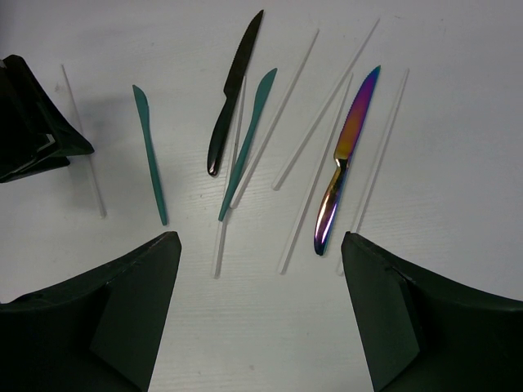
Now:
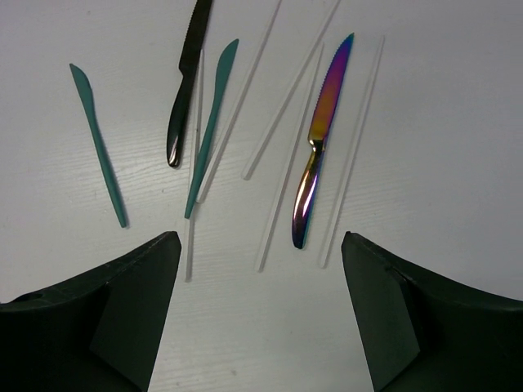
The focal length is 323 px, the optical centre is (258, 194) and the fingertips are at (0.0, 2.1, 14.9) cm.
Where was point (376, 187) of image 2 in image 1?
[395, 204]
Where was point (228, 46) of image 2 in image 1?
[267, 74]
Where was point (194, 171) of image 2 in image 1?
[230, 179]
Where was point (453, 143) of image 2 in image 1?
[470, 167]
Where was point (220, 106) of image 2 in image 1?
[257, 125]
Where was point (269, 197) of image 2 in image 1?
[295, 206]
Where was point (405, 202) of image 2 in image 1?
[423, 220]
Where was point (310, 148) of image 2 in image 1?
[335, 165]
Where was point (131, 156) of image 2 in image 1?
[176, 164]
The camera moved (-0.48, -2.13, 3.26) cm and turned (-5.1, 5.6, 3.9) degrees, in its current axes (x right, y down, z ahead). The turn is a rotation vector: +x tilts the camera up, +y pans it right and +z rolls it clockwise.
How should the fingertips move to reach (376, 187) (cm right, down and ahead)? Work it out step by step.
Same point in image 1: (395, 204)
Lens distortion: small
Without the rotation = (395, 204) rotated by (5.1, -5.6, -3.9) degrees = (359, 167)
Shift in y = 167 - 187 = -20 px
Pixels from centre = 167 - 194 = -27 px
Depth = (focal length * move down - pixels from centre * move ahead) / shift = (323 * (-2.13) - (-27) * 3.26) / (-20) = (-687.99 - (-88.02)) / (-20) = -599.97 / (-20) = 30.0 cm
Right of the camera = (x - centre x) * depth / focal length = (376 - 258) * 30.0 / 323 = 11.0 cm
Down from the camera = (y - centre y) * depth / focal length = (187 - 194) * 30.0 / 323 = -0.7 cm
From the fingertips = (right, down, depth) - fingertips = (11.0, -0.7, 30.0) - (0.0, 2.1, 14.9) = (11.0, -2.8, 15.1) cm
Would closing now pinch that exact spot? no
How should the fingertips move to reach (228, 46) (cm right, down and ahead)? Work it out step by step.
Same point in image 1: (267, 74)
Lens distortion: small
Without the rotation = (267, 74) rotated by (5.1, -5.6, -3.9) degrees = (226, 40)
Shift in y = 40 - 46 = -6 px, too small to triangulate
Estimated depth ~ 32.6 cm
Right of the camera = (x - centre x) * depth / focal length = (228 - 258) * 32.6 / 323 = -3.0 cm
Down from the camera = (y - centre y) * depth / focal length = (46 - 194) * 32.6 / 323 = -14.9 cm
From the fingertips = (right, down, depth) - fingertips = (-3.0, -14.9, 32.6) - (0.0, 2.1, 14.9) = (-3.0, -17.0, 17.7) cm
Would closing now pinch that exact spot? no
